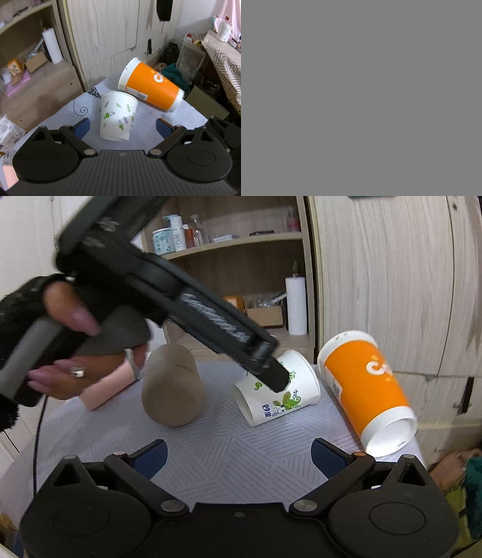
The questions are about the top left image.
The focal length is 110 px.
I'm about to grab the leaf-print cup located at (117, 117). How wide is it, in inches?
approximately 2.4 inches
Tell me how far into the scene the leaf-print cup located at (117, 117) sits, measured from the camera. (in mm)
approximately 181 millimetres
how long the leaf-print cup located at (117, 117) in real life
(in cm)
approximately 8.7 centimetres
